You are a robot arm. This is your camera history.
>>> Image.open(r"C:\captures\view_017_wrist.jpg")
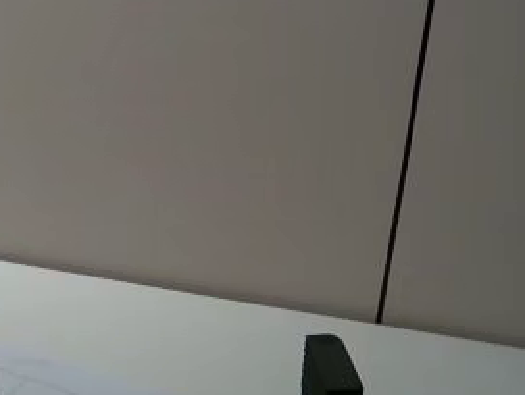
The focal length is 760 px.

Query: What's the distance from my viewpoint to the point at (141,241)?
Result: 0.682m
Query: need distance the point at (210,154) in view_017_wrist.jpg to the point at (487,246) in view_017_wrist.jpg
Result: 0.238m
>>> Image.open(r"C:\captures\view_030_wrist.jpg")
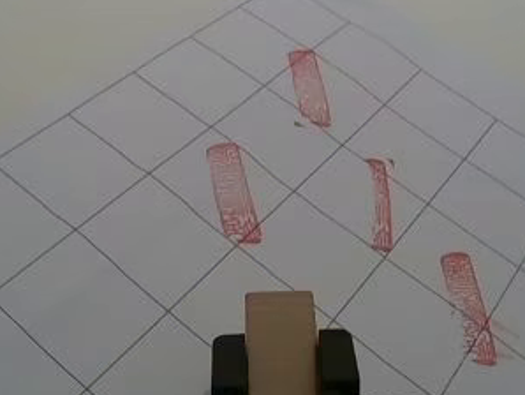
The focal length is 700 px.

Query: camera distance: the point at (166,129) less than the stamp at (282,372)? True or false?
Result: false
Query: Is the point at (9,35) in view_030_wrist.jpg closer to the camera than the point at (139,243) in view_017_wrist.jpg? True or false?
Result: true
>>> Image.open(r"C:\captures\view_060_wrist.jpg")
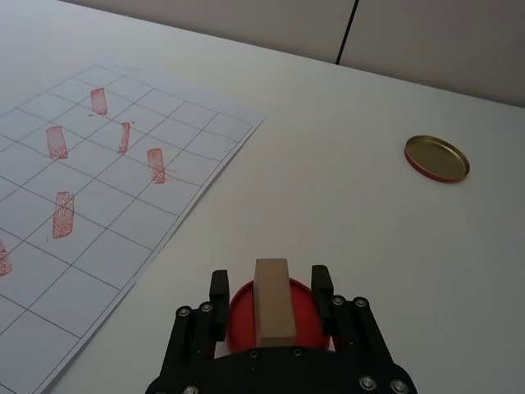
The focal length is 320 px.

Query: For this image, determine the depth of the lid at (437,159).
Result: 0.355m
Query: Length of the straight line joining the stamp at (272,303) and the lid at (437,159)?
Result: 0.289m
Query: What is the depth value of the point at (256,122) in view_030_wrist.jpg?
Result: 0.265m
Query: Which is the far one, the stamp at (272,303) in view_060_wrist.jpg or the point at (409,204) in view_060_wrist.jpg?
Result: the point at (409,204) in view_060_wrist.jpg
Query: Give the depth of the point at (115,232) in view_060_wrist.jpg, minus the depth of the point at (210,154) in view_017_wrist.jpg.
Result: -0.403m
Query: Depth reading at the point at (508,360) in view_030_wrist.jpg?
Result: 0.233m
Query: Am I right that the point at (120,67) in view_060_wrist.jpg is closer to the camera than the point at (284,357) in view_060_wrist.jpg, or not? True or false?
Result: false
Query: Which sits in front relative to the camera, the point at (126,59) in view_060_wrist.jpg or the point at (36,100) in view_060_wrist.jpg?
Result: the point at (36,100) in view_060_wrist.jpg
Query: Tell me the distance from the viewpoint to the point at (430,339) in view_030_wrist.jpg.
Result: 0.231m
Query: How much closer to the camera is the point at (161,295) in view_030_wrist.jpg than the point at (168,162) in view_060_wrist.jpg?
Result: 0.075m
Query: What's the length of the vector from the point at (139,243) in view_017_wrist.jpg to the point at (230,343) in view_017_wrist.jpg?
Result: 0.128m
